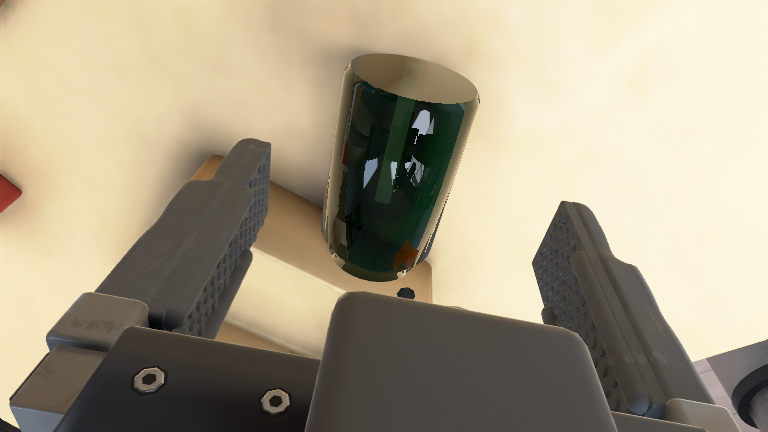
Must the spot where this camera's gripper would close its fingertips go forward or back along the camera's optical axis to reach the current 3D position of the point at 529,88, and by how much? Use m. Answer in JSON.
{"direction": "forward", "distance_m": 0.056}

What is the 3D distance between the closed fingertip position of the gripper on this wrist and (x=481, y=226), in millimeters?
111

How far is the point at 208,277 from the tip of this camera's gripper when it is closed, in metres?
0.076

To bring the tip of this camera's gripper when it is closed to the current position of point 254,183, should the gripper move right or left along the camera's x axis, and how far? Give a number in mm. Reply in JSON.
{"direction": "left", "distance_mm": 46}

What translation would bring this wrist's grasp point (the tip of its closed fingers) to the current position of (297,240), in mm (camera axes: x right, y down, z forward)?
(-51, 15, 68)

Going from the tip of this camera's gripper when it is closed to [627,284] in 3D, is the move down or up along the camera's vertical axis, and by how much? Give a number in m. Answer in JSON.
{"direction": "down", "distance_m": 0.021}

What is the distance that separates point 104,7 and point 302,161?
0.110 meters

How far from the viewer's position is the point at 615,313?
0.110m

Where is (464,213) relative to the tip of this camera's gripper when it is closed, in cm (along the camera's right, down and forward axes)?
(3.5, 0.2, 9.7)

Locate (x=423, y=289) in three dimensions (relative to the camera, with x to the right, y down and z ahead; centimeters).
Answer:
(2.1, 4.0, 25.2)

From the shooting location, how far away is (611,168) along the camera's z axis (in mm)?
234

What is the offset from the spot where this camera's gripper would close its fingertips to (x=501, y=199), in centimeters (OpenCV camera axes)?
(5.4, -0.5, 9.0)

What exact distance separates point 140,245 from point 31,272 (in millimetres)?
274

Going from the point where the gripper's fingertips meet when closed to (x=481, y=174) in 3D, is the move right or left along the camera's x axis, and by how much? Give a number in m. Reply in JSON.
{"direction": "right", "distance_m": 0.042}

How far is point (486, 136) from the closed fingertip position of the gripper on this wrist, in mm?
90

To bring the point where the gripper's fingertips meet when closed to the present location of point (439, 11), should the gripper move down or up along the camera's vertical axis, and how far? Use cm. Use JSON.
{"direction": "up", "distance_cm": 8.4}

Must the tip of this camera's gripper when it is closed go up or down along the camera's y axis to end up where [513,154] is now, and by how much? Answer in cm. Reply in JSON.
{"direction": "up", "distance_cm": 2.7}

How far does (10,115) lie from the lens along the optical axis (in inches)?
9.48

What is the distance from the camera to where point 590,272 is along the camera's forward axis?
0.123 metres

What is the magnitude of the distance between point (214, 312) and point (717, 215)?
25.4cm
